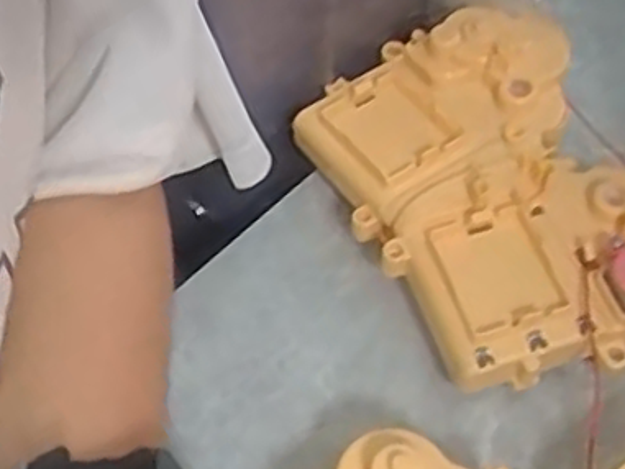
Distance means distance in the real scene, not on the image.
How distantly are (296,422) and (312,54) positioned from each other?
0.423ft

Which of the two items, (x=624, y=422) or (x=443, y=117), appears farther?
(x=443, y=117)

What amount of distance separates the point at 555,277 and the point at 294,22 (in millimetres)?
121

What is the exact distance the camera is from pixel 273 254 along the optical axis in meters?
0.359

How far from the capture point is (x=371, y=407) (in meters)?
0.320

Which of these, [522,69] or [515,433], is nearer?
[515,433]

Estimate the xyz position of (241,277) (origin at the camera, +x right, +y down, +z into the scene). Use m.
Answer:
(-0.025, 0.016, 0.353)

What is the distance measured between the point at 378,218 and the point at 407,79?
0.061m

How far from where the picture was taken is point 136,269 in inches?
11.43

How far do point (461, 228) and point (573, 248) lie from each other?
3.6cm

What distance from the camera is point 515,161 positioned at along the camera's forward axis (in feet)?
1.119

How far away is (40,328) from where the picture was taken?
25.6cm

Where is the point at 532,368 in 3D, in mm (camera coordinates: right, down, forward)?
(67, 41, 308)

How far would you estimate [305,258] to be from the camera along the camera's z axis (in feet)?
1.174

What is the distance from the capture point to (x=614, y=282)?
311 millimetres

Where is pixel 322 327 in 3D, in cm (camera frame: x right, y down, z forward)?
(0.3, 3.2, 34.0)

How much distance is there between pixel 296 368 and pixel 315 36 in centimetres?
11.4

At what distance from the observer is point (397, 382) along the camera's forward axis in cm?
33.0

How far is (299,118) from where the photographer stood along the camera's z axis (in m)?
0.366

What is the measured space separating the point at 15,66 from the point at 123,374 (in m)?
0.083
